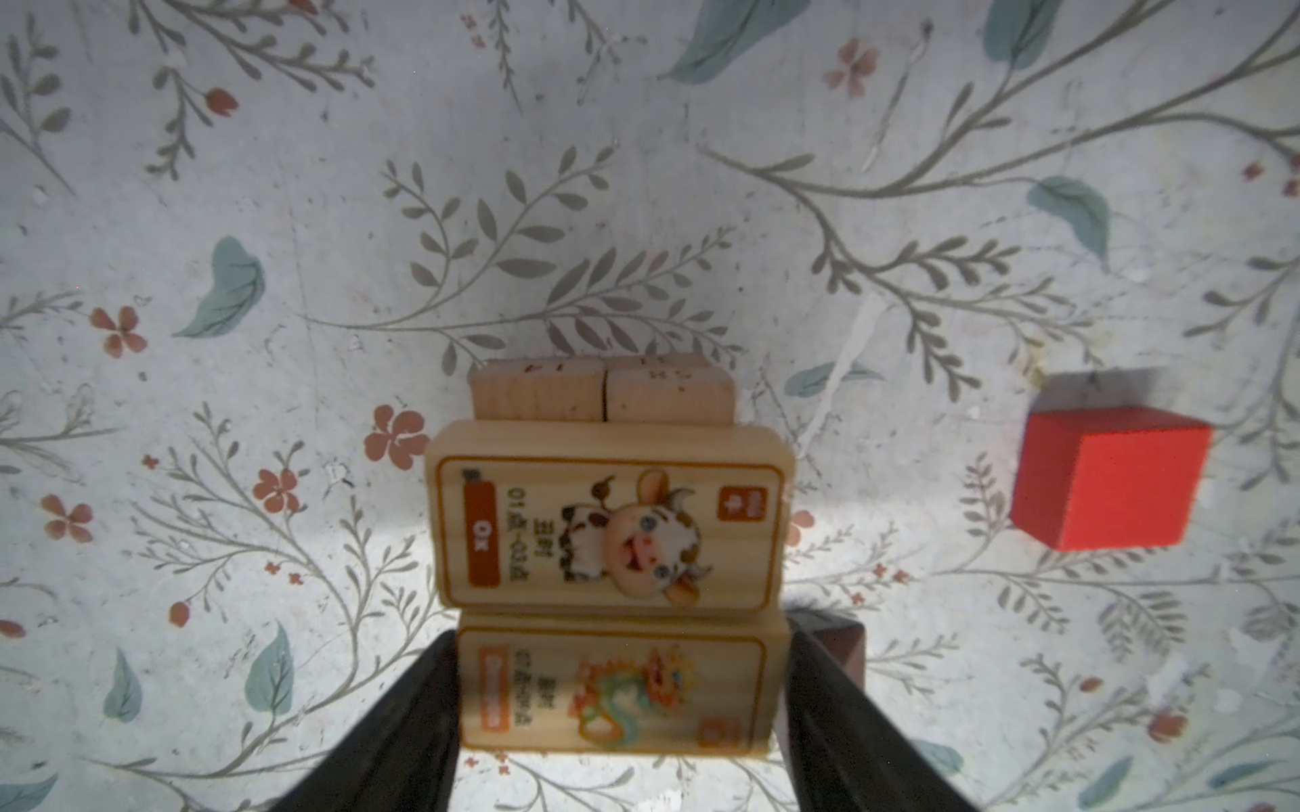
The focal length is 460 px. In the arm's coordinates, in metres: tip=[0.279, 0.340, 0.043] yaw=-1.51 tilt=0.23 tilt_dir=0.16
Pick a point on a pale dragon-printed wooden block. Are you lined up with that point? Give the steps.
Pale dragon-printed wooden block: at (611, 693)
Going straight down, the gripper lands at: (621, 657)
Error right in the image ~ -0.002 m
Error up in the image ~ 0.003 m
Image right, in the arm's axes = (cos(yaw), sin(yaw)) = (cos(-1.51), sin(-1.51)) = (0.061, -0.998)
Image up, in the arm's axes = (-sin(yaw), cos(yaw)) = (0.998, 0.061)
Move = error right * image right + error up * image up = -0.002 * (0.061, -0.998) + 0.003 * (0.998, 0.061) = (0.003, 0.002) m
Target = tip + move = (0.279, 0.340) + (0.003, 0.002) = (0.282, 0.342) m
Length of the move = sqrt(0.003**2 + 0.002**2) = 0.004 m
Lined up (within 0.02 m)? 0.004 < 0.02, so yes
